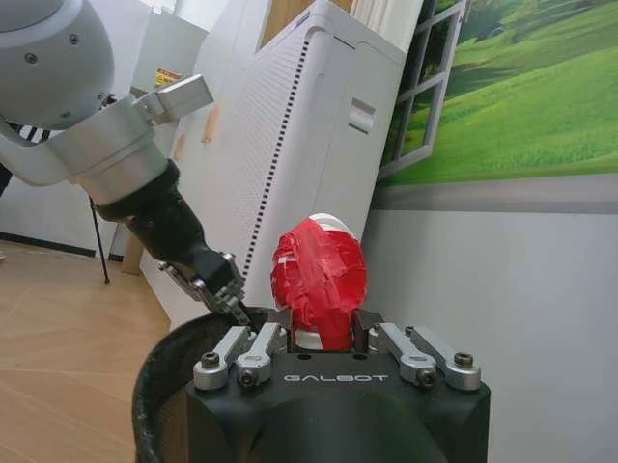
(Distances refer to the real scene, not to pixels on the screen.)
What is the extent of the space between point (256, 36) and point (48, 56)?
4.494 feet

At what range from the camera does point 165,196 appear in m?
0.286

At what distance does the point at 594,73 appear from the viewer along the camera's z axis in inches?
32.46

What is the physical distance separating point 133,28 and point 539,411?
3.734m

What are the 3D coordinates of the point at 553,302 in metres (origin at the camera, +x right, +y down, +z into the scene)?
(0.523, 0.143, 0.789)

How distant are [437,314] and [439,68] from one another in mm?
815

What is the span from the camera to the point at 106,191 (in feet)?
0.859

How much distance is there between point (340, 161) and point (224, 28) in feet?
5.077

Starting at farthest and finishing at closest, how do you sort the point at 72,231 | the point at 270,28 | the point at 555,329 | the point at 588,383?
the point at 72,231 > the point at 270,28 > the point at 555,329 > the point at 588,383

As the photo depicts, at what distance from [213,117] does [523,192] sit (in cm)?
129.2

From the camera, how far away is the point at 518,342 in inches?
32.78

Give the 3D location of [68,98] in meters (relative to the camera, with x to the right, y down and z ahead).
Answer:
(-0.148, -0.085, 0.235)

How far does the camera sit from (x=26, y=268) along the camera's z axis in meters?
2.152

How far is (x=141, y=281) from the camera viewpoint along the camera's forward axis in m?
2.580

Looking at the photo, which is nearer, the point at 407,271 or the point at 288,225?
the point at 288,225

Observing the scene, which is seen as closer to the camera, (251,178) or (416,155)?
(251,178)

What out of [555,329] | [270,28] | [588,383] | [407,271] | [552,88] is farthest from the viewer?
[270,28]

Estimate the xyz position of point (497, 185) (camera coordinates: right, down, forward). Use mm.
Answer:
(496, -126, 967)

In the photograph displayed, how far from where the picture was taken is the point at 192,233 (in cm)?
30.7

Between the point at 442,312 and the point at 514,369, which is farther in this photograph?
the point at 442,312

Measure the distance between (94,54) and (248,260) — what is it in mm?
650

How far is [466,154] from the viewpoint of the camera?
107.8 centimetres

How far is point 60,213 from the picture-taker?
312.6 centimetres
